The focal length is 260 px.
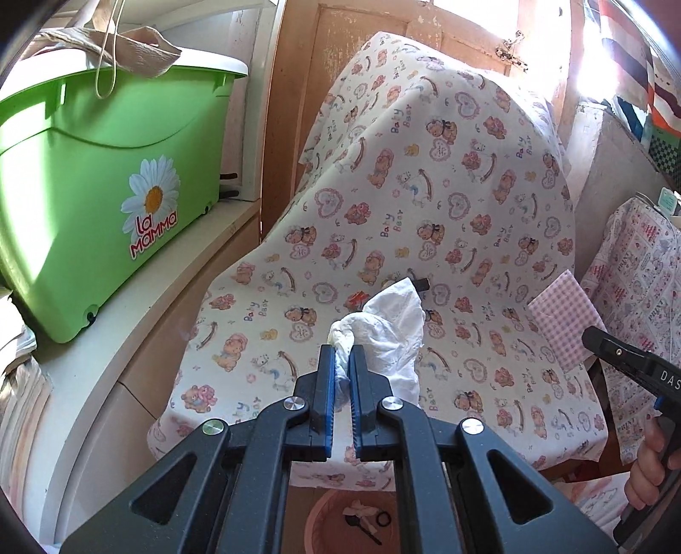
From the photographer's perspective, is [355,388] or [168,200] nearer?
[355,388]

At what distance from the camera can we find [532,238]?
305mm

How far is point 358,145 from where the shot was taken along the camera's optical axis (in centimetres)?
25.4

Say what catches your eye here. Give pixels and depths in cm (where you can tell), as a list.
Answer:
- pinkish basket (328, 518)
- green La Mamma tub (107, 192)
- bear-print sheet (468, 239): 31.5 cm

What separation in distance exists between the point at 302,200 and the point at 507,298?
0.36 meters

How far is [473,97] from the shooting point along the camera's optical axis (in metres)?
0.23

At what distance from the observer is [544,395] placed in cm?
23.9

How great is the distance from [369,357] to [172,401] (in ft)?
0.61

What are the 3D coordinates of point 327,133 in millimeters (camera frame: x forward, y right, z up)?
(410, -21, 268)

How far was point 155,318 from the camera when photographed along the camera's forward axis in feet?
0.81

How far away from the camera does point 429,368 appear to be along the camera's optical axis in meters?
0.26

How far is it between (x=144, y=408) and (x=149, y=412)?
1.3cm

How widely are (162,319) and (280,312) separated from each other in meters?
0.15

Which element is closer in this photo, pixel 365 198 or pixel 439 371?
pixel 439 371

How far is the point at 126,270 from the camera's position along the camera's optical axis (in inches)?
9.32

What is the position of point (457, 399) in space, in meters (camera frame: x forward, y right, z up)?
(0.234, 0.124, -0.120)

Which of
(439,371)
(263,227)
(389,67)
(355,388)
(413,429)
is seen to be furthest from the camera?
(263,227)

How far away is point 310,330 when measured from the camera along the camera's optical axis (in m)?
0.28
